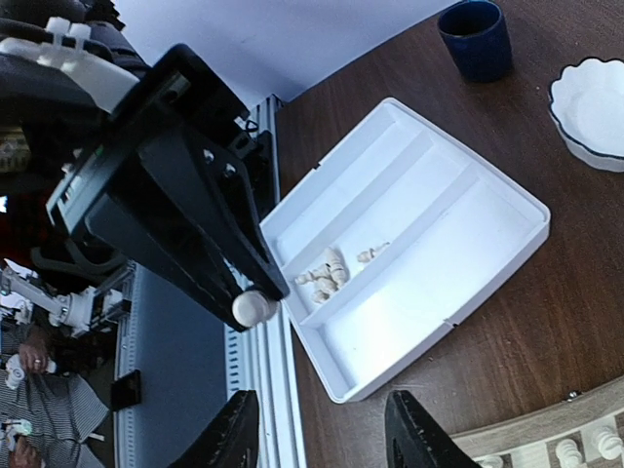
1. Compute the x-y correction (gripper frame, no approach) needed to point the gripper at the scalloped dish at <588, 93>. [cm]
31.3 right and 12.6 up
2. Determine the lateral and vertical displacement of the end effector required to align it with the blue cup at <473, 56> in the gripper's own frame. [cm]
19.0 right and 15.0 up
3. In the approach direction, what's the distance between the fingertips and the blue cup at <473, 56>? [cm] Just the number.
33.3
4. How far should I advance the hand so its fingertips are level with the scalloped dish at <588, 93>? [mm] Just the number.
250
